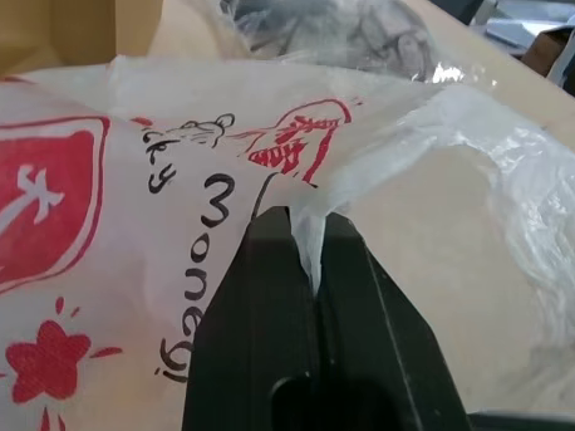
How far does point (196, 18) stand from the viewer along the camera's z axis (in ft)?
1.470

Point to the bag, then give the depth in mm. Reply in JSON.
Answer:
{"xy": [34, 223], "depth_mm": 133}

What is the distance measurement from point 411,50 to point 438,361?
0.444 meters

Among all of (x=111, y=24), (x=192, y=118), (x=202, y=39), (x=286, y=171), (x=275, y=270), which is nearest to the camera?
(x=275, y=270)

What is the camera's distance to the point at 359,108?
4.90 inches

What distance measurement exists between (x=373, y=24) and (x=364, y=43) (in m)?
0.041

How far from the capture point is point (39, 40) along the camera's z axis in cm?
26.4

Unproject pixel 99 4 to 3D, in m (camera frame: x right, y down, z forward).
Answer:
(-0.100, -0.113, 0.250)

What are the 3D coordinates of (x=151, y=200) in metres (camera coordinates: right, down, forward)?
(-0.034, -0.004, 0.120)

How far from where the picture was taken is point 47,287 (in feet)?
0.413

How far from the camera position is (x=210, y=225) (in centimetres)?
10.8

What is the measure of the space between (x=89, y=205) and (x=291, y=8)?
35.9 cm

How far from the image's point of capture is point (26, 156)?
0.470 feet

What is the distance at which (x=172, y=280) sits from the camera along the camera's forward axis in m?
0.109

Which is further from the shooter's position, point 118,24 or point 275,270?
point 118,24

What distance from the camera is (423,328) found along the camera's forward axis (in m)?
0.067

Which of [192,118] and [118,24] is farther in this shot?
[118,24]

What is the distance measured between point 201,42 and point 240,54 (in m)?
0.038
